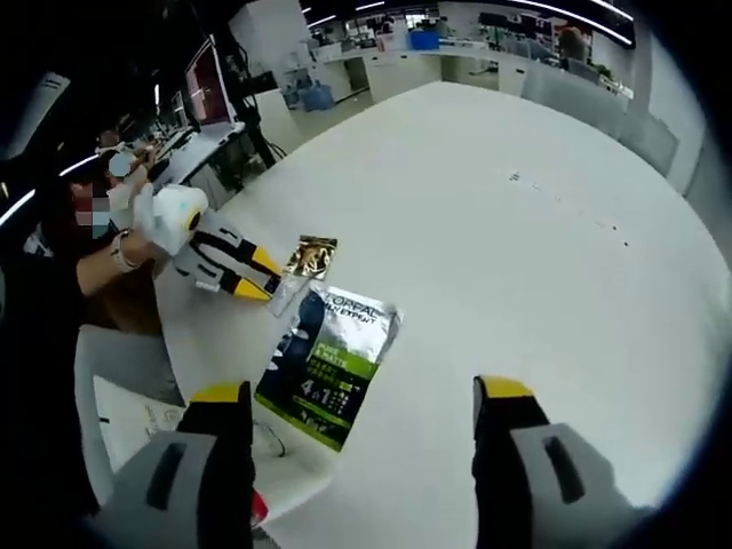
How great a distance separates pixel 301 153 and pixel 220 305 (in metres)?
0.391

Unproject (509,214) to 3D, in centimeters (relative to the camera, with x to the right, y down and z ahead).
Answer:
(19.8, -8.1, 27.7)

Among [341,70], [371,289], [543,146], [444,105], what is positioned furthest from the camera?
[341,70]

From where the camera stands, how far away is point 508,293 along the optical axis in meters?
0.222

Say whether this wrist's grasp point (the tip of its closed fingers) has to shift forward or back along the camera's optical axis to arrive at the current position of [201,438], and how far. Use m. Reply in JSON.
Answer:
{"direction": "back", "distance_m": 0.075}

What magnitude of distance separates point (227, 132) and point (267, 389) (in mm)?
504

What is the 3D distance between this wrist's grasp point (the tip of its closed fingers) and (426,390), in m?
0.094

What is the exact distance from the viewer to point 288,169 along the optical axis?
0.473m

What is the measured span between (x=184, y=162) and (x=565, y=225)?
753mm

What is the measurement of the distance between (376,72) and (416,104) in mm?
2254

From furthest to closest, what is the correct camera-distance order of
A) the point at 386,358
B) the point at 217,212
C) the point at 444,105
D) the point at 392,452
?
1. the point at 444,105
2. the point at 217,212
3. the point at 386,358
4. the point at 392,452

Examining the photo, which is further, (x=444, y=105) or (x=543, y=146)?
(x=444, y=105)

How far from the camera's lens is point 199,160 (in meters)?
0.374

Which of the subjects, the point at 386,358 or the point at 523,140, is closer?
the point at 386,358

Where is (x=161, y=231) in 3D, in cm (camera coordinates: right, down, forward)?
(-19.9, -4.2, 17.3)

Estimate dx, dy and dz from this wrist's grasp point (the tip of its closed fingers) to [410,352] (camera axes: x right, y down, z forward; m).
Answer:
(0.033, 0.019, 0.089)

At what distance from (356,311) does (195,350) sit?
9.79 inches

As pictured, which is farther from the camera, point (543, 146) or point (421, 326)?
point (543, 146)

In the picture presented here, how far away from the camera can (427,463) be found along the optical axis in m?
0.155

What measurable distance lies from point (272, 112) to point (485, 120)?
1.854 m

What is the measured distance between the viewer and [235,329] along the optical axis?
27.8 cm

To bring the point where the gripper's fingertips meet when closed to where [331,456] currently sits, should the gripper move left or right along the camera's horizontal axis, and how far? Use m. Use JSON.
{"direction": "left", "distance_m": 0.041}

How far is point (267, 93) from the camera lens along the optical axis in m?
1.440

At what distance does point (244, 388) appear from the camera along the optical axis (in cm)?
9.0

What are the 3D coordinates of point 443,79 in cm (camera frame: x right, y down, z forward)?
(87.1, -212.9, 188.8)

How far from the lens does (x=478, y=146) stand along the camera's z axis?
0.377 metres

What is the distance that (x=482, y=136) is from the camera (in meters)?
0.397
